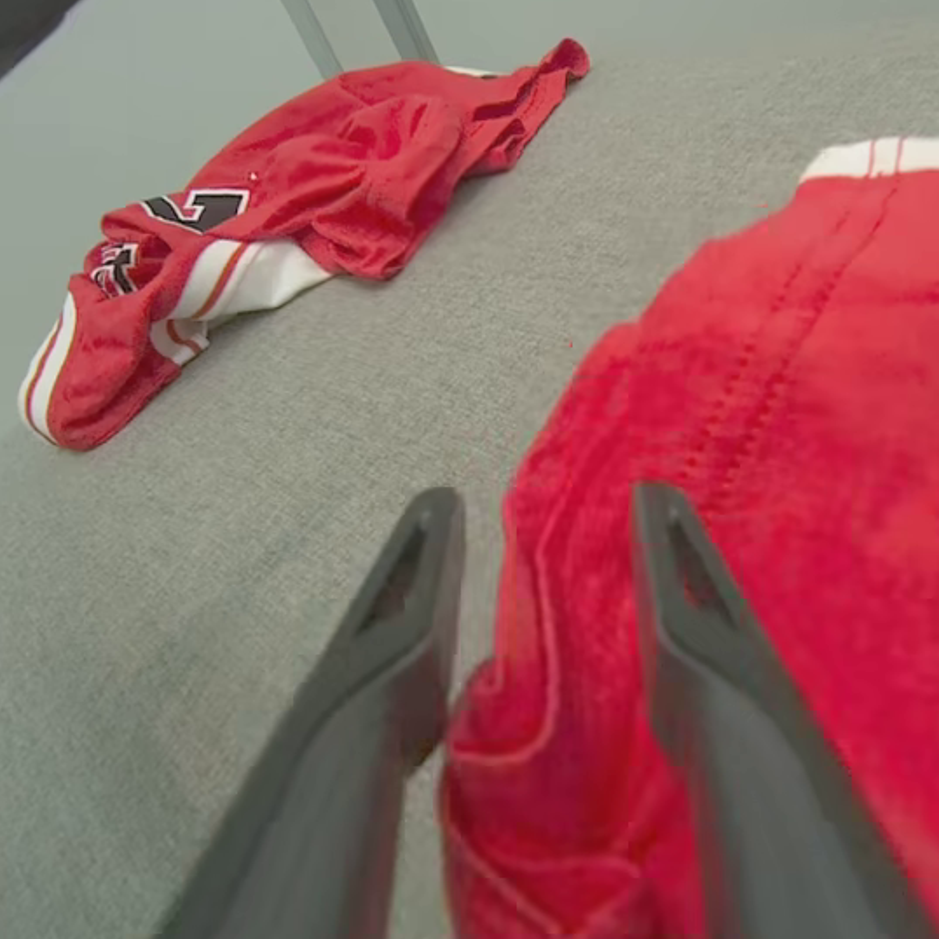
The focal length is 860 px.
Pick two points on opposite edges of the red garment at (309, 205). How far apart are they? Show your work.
Actual span ≈ 31.4 cm
Edge pixels: (29, 365), (583, 50)
Apparent span = √((583 - 29)² + (365 - 50)²) = 637 px
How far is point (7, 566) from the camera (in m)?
0.329
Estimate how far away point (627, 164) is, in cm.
33.8
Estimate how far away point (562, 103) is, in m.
0.426
